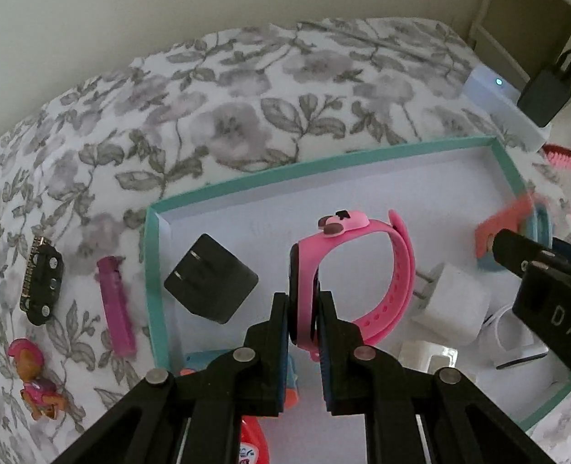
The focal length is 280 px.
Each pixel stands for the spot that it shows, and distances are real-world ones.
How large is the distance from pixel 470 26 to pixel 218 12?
0.45 m

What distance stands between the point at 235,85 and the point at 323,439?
321 millimetres

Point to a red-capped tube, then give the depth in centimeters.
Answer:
(252, 449), 12.0 centimeters

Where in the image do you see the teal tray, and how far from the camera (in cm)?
(154, 280), 17.2 cm

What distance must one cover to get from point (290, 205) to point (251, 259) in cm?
4.9

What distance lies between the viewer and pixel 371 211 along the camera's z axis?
199 mm

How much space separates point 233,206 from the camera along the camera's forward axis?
208 mm

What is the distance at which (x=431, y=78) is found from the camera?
25.3 cm

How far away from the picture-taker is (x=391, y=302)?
0.12 meters

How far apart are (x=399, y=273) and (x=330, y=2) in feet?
1.38

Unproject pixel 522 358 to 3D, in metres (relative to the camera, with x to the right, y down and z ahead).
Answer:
(0.152, 0.083, 0.119)

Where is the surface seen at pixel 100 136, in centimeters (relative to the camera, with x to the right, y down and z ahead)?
(-21.5, -11.0, 26.0)

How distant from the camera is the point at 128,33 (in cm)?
29.9

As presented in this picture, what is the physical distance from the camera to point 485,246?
0.17m

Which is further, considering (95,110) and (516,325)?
(95,110)

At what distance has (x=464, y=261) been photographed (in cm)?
17.9

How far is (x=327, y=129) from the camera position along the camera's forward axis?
0.762 ft

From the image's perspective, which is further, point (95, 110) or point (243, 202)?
point (95, 110)

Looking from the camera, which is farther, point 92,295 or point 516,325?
point 92,295
